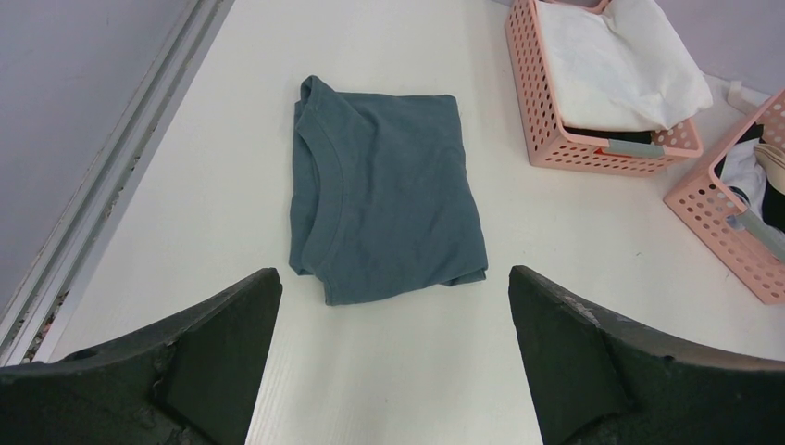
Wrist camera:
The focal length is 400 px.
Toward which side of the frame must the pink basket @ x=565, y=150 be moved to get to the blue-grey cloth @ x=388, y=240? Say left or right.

Left.

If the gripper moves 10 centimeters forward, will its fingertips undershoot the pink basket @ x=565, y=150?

Yes.

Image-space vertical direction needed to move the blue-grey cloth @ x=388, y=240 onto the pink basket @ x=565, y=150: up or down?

Up.

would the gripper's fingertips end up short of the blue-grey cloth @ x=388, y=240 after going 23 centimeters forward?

No.

